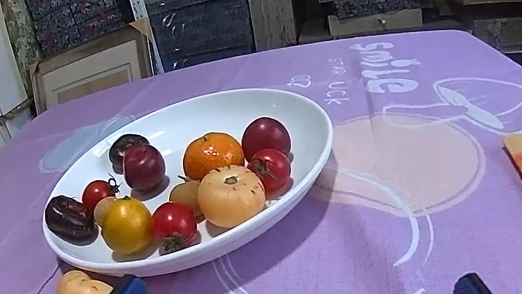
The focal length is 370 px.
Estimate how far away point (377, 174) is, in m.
0.288
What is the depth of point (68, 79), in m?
1.303
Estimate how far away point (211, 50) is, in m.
1.364
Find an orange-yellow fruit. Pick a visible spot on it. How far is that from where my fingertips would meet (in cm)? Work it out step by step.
Where the fingertips would meet: at (301, 277), depth: about 12.9 cm
Orange-yellow fruit: at (216, 149), depth: about 27.0 cm
Forward = object depth - fingertip depth = 27.0 - 12.9 = 14.1 cm
Right of the fingertips: about -6.2 cm
Down from the fingertips: about -5.5 cm
Total distance = sqrt(forward^2 + right^2 + down^2) = sqrt(14.1^2 + (-6.2)^2 + (-5.5)^2) = 16.4 cm
